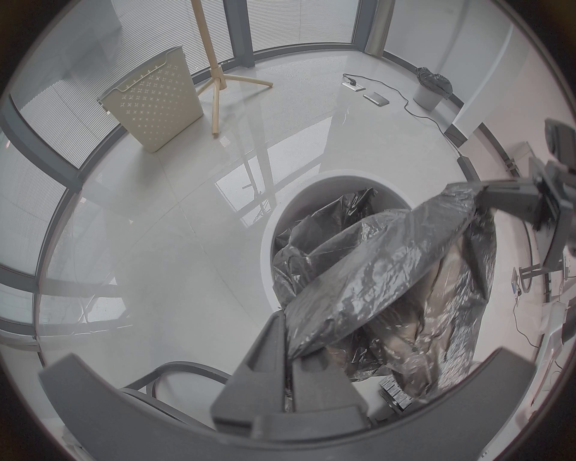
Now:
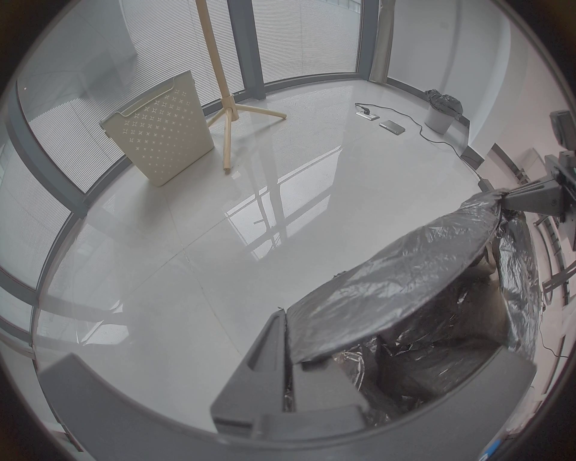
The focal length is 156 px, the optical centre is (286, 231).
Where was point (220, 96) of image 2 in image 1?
[208, 65]
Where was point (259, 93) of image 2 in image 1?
[248, 62]
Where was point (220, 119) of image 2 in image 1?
[209, 88]
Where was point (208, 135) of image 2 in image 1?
[198, 103]
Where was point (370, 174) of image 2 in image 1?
[344, 139]
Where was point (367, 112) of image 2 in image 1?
[353, 84]
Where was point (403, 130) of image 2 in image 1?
[387, 102]
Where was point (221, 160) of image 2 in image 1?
[210, 125]
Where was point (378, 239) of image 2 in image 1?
hidden
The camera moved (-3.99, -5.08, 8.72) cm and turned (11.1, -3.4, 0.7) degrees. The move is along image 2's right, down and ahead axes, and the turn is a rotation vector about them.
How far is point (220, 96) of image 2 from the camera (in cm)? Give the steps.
Same point in image 1: (208, 65)
Lens distortion: too large to triangulate
Depth ~ 83.2 cm
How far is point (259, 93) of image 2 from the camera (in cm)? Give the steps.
Same point in image 1: (248, 62)
Lens distortion: too large to triangulate
Depth ~ 85.9 cm
